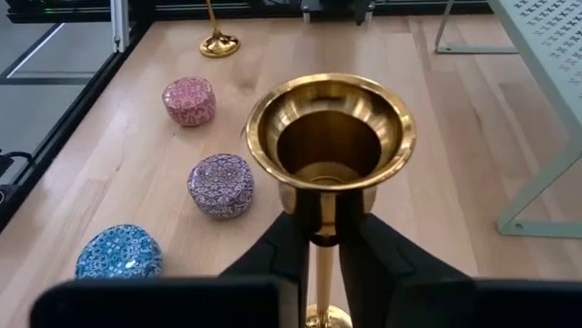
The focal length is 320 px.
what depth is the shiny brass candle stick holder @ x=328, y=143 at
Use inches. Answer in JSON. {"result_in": 4}
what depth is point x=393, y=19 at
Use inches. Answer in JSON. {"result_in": 22}
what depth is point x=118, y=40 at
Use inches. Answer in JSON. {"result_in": 21}
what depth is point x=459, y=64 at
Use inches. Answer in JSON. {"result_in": 18}
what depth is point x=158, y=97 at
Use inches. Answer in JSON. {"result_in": 18}
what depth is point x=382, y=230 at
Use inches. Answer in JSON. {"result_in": 3}
